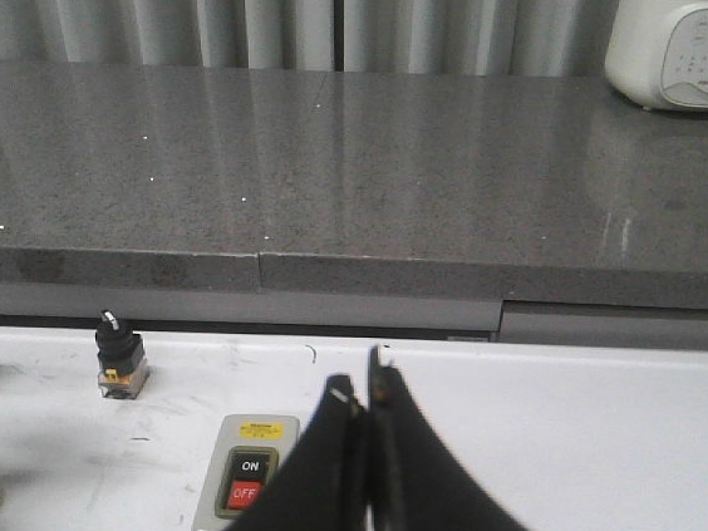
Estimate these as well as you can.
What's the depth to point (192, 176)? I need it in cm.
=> That's 68.5 cm.
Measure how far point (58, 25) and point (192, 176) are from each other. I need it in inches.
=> ~25.4 in
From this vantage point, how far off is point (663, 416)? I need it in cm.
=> Point (663, 416) sits about 51.5 cm away.
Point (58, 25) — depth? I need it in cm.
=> Estimated at 111.1 cm.
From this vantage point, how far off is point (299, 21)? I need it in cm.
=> The depth is 105.7 cm.
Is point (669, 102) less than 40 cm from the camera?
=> no
